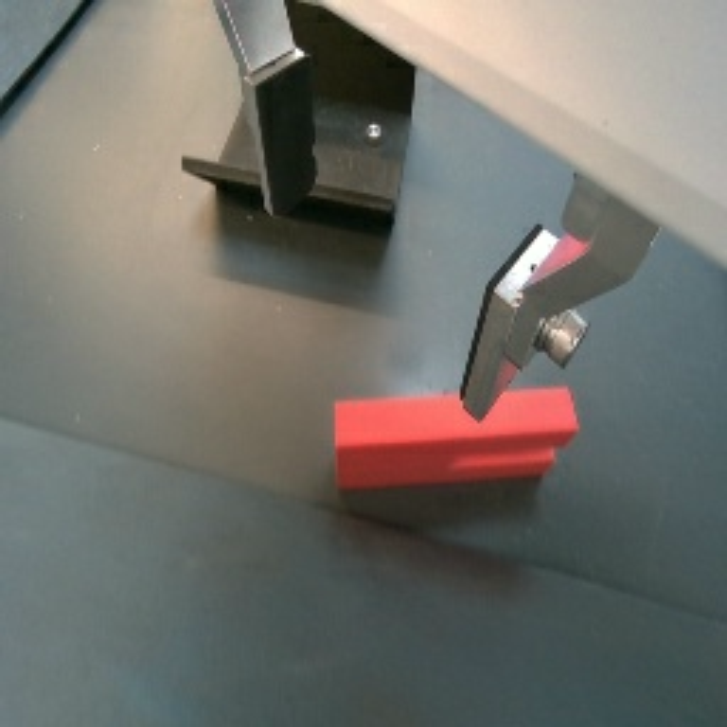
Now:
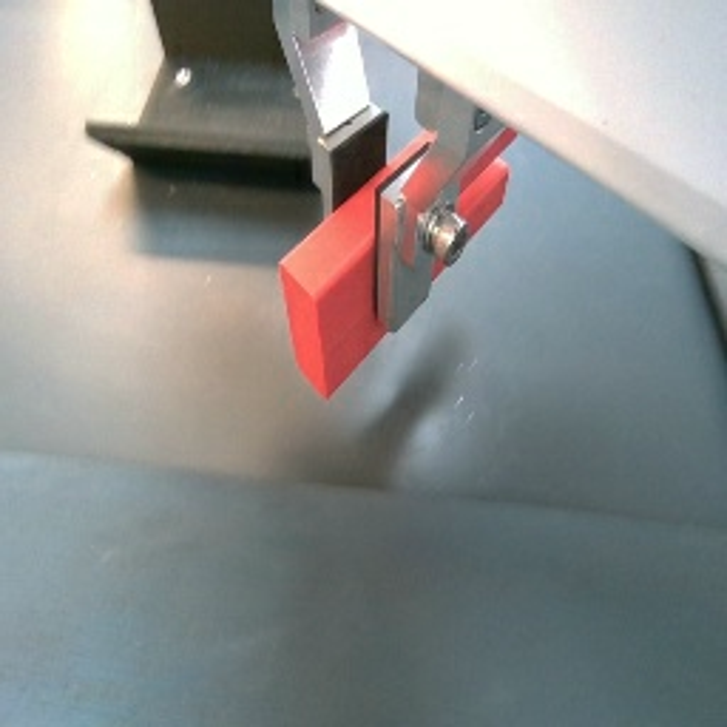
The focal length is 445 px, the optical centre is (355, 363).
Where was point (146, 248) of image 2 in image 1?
[224, 270]
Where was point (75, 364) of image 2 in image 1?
[159, 372]
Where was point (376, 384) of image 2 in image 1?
hidden
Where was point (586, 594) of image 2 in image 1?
[609, 675]
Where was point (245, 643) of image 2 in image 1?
[308, 666]
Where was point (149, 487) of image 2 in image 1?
[222, 500]
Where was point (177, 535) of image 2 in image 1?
[248, 553]
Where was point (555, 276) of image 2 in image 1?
[605, 349]
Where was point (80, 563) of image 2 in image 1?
[171, 567]
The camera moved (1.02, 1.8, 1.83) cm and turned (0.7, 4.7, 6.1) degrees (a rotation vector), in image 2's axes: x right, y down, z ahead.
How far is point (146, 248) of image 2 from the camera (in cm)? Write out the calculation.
Match in image 1: (224, 270)
Lens distortion: small, but non-square pixels can throw off triangulation
Depth ≈ 23.7 cm
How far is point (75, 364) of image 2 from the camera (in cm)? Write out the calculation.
Match in image 1: (159, 372)
Lens distortion: small
Corrected for the turn = (159, 372) rotated by (-0.7, -4.7, -6.1) degrees = (116, 402)
Disparity in x = 116 - 75 = 41 px
Pixels from centre = 116 - 355 = -239 px
Depth = (focal length · move right - pixels from centre · move ahead) / disparity = (445 · 1.02 - (-239) · 1.83) / 41 = (453.9 - (-437.37)) / 41 = 891.27 / 41 = 21.7 cm
